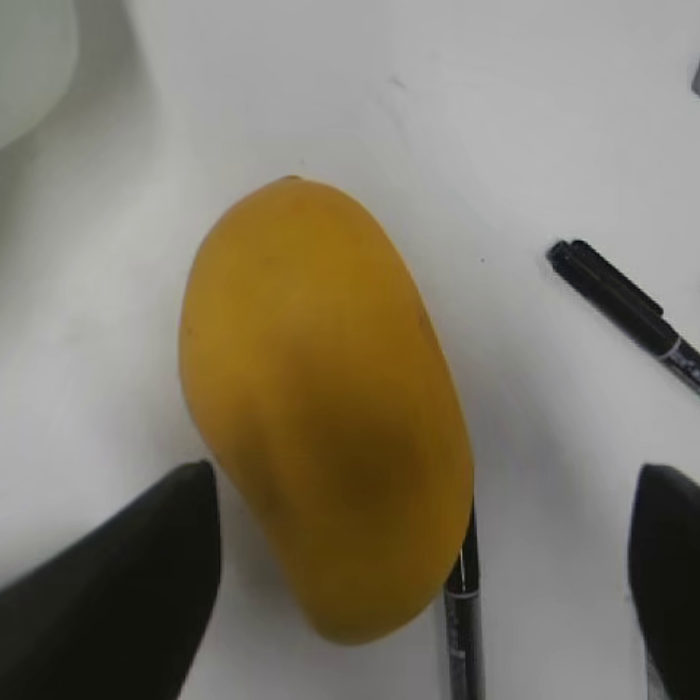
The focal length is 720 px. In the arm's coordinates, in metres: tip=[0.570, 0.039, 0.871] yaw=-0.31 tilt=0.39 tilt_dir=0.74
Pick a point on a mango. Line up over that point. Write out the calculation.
Mango: at (321, 393)
Where the gripper would land: (385, 464)
Error right in the picture ≈ -0.013 m
Error up in the picture ≈ 0.016 m
Picture right, in the arm's axes = (cos(yaw), sin(yaw)) = (cos(-0.31), sin(-0.31)) = (0.952, -0.305)
Picture up, in the arm's axes = (-sin(yaw), cos(yaw)) = (0.305, 0.952)
Move = error right × picture right + error up × picture up = -0.013 × (0.952, -0.305) + 0.016 × (0.305, 0.952) = (-0.007, 0.019) m
Goal = tip + move = (0.570, 0.039) + (-0.007, 0.019) = (0.563, 0.058) m
Length of the move = √((-0.007)² + 0.019²) = 0.02025 m
Lined up before the move (within 0.02 m)? 0.02025 ≥ 0.02, so no
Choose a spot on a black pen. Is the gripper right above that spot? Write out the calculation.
Black pen: at (579, 266)
Where the gripper would land: (385, 464)
Error right in the picture ≈ 0.071 m
Error up in the picture ≈ 0.047 m
Picture right, in the arm's axes = (cos(yaw), sin(yaw)) = (cos(-0.31), sin(-0.31)) = (0.952, -0.305)
Picture up, in the arm's axes = (-sin(yaw), cos(yaw)) = (0.305, 0.952)
Move = error right × picture right + error up × picture up = 0.071 × (0.952, -0.305) + 0.047 × (0.305, 0.952) = (0.082, 0.023) m
Goal = tip + move = (0.570, 0.039) + (0.082, 0.023) = (0.652, 0.062) m
Length of the move = √(0.082² + 0.023²) = 0.085 m
Lined up (within 0.02 m)? 0.085 ≥ 0.02, so no
